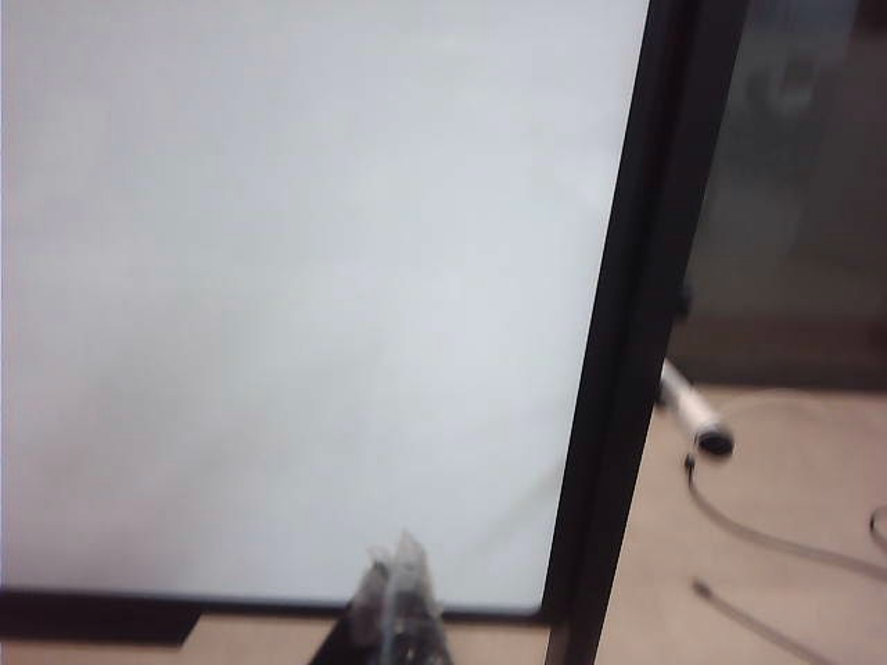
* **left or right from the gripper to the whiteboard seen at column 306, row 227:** Left.
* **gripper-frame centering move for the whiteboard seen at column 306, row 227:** Left by 6.4 cm / down by 3.2 cm.
